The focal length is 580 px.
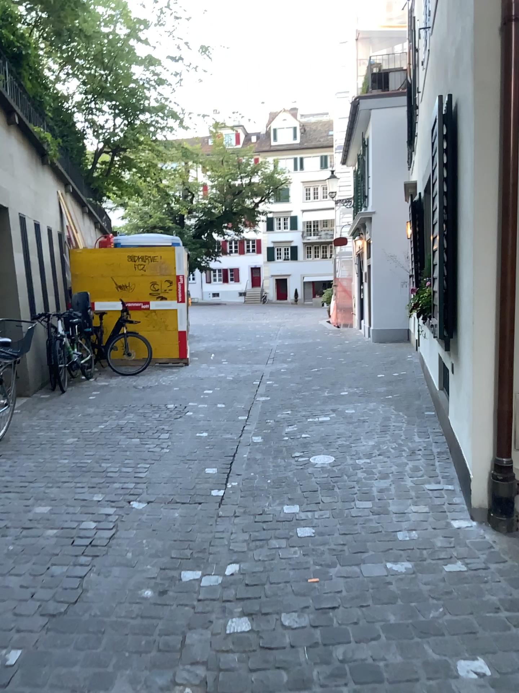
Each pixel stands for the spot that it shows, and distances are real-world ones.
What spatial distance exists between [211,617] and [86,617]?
0.49m

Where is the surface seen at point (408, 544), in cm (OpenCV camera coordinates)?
(73, 100, 281)

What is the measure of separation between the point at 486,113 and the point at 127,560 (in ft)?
9.14

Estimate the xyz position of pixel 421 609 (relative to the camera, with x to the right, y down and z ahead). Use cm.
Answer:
(64, 106, 226)

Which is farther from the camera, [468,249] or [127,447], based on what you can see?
[127,447]

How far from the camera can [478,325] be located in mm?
2873

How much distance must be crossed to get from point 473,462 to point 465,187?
1.43 meters

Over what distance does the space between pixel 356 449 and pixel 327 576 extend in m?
1.95

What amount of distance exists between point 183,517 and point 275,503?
56 cm

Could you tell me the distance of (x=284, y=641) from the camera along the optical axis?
2.10 meters

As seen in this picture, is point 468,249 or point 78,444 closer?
point 468,249

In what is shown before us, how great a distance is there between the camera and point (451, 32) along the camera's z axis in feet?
11.9

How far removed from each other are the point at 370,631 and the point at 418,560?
60cm

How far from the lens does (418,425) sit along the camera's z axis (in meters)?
4.99

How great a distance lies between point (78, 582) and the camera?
8.42 ft

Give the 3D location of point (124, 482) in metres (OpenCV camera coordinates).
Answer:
(-0.91, 0.97, 3.93)

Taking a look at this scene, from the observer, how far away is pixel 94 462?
4.35 m

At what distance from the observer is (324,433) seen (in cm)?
500

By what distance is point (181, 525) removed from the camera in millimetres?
3211

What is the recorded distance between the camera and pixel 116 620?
2.28 meters
